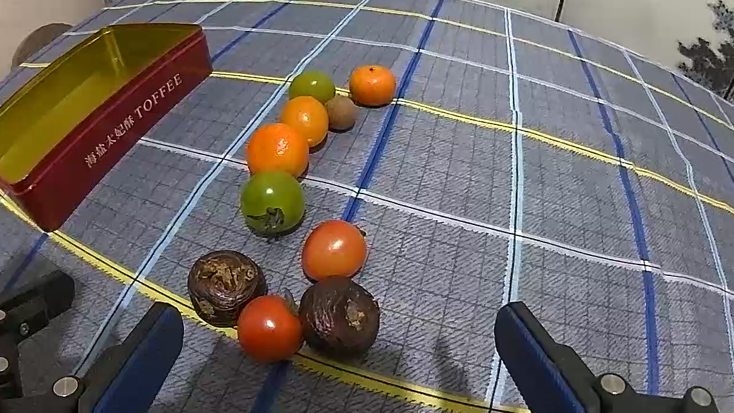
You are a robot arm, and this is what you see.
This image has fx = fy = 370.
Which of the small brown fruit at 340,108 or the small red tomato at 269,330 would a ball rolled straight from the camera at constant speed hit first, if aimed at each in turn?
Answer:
The small red tomato
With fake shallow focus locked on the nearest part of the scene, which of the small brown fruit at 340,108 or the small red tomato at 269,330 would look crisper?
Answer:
The small red tomato
